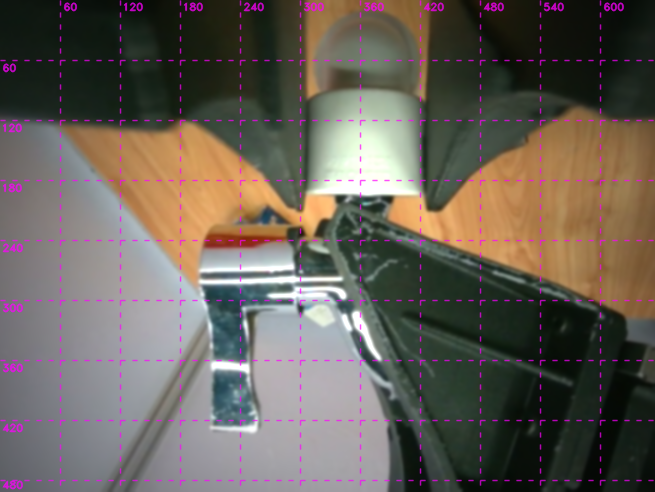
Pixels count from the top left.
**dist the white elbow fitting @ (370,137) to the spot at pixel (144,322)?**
70 centimetres

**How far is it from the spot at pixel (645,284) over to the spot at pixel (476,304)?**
46 centimetres

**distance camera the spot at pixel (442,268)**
13 centimetres

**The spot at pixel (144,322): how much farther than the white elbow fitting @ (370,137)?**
61 centimetres

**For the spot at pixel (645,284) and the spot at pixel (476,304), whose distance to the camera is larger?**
the spot at pixel (645,284)

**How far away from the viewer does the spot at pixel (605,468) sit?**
11 centimetres

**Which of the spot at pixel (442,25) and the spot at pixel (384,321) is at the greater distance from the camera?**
the spot at pixel (384,321)

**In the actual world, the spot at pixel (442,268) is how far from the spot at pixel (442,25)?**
6 centimetres

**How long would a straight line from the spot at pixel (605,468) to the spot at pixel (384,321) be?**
7 centimetres

